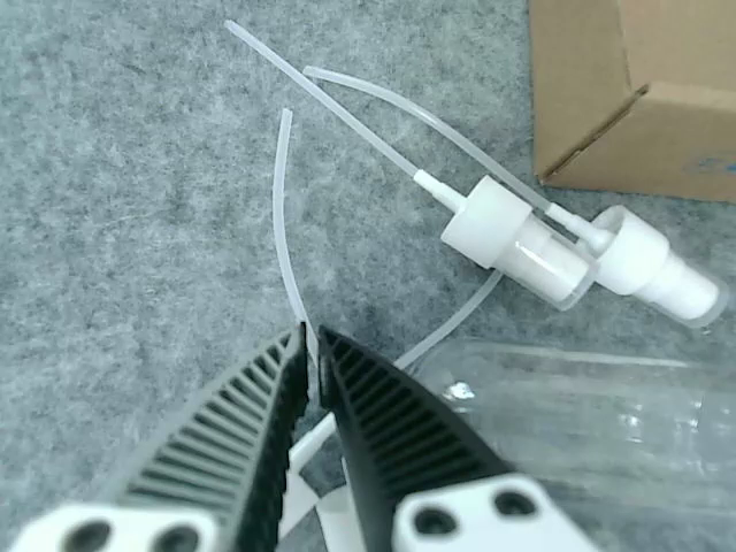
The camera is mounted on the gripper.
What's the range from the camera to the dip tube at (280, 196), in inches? 7.1 inches
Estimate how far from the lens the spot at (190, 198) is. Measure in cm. 17.8 centimetres
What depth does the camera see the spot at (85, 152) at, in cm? 17.9 centimetres
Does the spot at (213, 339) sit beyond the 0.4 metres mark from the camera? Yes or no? No
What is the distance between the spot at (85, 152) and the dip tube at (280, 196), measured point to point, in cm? 6.8 centimetres
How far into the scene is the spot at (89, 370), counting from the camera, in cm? 16.5 centimetres
